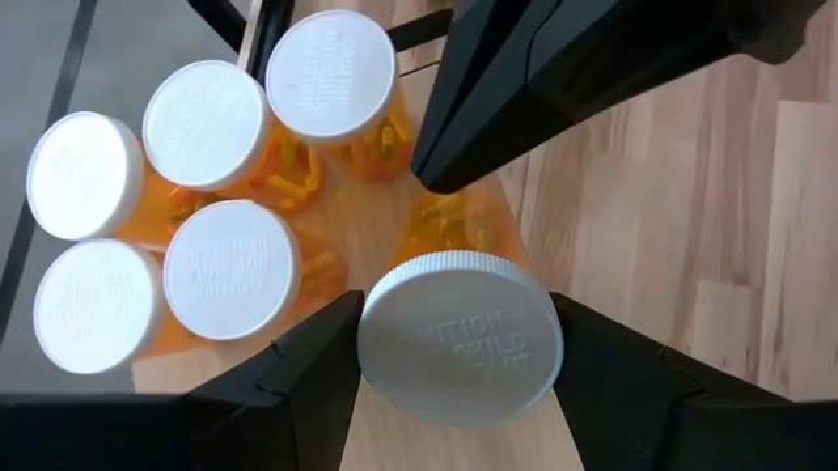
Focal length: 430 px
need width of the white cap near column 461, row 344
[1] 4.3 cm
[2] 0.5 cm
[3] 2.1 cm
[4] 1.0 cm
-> [1]
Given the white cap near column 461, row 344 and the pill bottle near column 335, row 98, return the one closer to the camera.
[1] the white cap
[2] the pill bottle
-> [1]
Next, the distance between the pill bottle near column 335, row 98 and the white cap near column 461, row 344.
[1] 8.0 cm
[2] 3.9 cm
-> [1]
